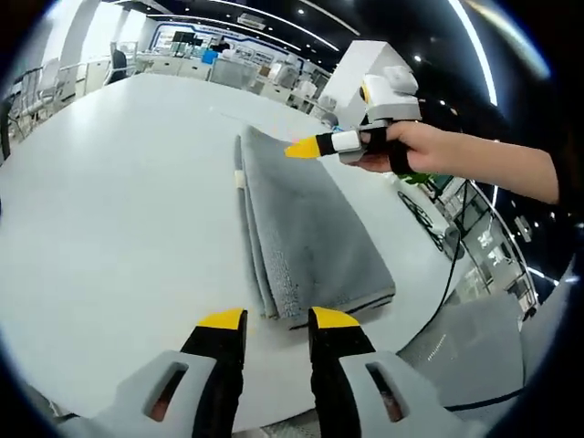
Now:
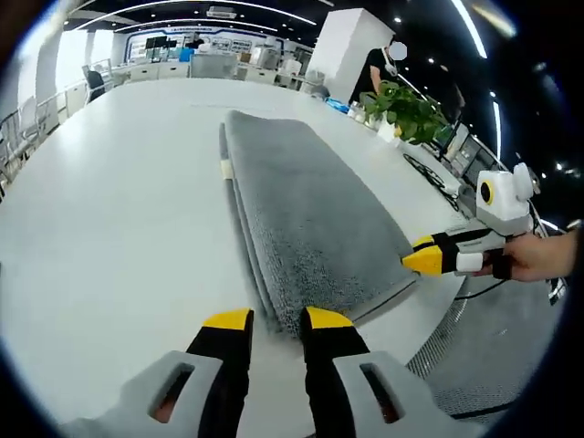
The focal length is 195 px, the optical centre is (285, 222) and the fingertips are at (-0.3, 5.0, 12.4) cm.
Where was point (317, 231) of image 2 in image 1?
[313, 246]
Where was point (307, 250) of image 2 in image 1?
[304, 261]
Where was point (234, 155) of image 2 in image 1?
[249, 168]
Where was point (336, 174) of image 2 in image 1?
[333, 201]
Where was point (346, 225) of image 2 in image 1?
[333, 244]
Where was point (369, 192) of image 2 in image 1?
[358, 220]
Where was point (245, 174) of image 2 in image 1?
[258, 187]
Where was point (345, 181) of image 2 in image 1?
[340, 208]
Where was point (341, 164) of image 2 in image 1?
[339, 193]
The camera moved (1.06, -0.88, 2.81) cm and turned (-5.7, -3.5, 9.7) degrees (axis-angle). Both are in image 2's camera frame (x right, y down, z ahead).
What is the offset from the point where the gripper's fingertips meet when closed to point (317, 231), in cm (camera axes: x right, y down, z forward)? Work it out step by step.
In image 1: (313, 246)
Lens distortion: too large to triangulate
Estimated depth ≈ 17.2 cm
Right of the camera = (x − centre x) × depth / focal length = (317 − 285) × 17.2 / 195 = 2.8 cm
Down from the camera = (y − centre y) × depth / focal length = (231 − 222) × 17.2 / 195 = 0.8 cm
From the fingertips = (right, down, depth) − fingertips = (2.8, 0.8, 17.2) − (-0.3, 5.0, 12.4) = (3.1, -4.2, 4.8) cm
If I closed now, would that point be between the fingertips? no
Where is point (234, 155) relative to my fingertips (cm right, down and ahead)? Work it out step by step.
In image 1: (249, 168)
Lens distortion: too large to triangulate
Estimated depth ≈ 22.3 cm
Right of the camera ≈ -6.2 cm
Down from the camera ≈ -8.2 cm
From the fingertips = (right, down, depth) − fingertips = (-6.2, -8.2, 22.3) − (-0.3, 5.0, 12.4) = (-5.9, -13.2, 9.9) cm
If I closed now, would that point be between the fingertips? no
